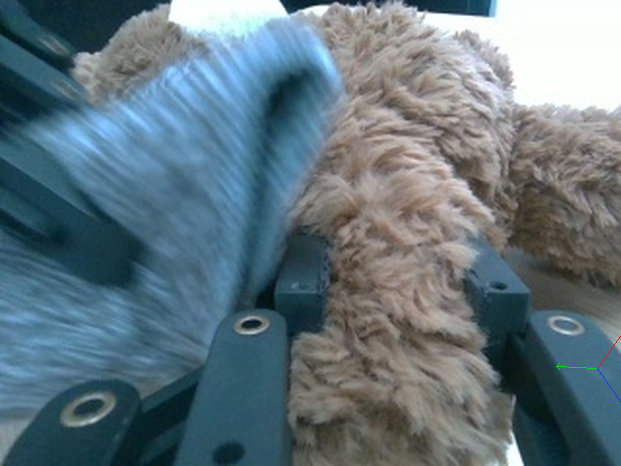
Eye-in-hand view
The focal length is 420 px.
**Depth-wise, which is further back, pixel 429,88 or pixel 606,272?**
pixel 606,272

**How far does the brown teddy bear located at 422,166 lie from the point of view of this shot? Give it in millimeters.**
about 87 millimetres

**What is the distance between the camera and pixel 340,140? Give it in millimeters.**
about 91 millimetres

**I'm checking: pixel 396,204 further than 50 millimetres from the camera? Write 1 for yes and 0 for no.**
1

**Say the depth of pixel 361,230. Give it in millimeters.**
about 83 millimetres

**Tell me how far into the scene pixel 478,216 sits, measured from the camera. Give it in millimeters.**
about 84 millimetres

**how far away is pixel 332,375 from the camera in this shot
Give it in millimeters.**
about 70 millimetres

